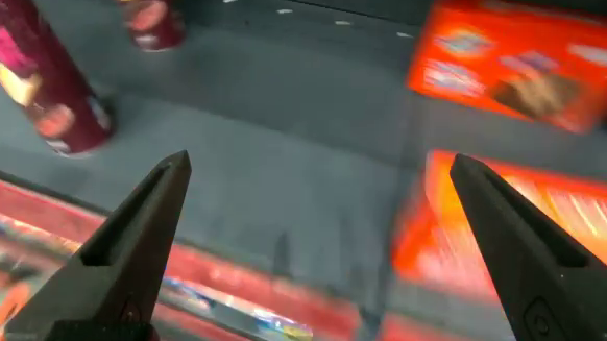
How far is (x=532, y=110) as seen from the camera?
38.0cm

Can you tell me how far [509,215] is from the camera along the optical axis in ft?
0.305

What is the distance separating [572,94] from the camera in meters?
0.357

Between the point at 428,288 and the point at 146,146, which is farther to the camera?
the point at 146,146

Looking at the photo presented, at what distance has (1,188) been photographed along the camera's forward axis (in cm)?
31.1

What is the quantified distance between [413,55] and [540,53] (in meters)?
0.139

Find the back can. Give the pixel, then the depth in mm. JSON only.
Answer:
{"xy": [154, 17], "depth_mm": 409}

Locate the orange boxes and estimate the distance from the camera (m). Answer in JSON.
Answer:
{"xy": [531, 54], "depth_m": 0.343}

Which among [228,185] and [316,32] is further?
[316,32]

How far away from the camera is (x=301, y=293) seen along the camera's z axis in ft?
0.880

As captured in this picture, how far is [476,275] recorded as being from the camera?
0.251 m

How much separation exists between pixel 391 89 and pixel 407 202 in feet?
0.499

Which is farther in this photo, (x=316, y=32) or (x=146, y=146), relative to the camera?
(x=316, y=32)

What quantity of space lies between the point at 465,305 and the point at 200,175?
10.01 inches

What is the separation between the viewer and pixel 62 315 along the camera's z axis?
0.205 feet

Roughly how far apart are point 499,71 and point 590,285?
13.81 inches

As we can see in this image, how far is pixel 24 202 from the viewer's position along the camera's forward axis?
0.313 meters

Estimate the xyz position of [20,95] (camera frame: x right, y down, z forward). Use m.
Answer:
(-0.232, -0.062, 0.275)

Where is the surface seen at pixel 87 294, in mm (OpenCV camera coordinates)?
(-43, 25, 67)
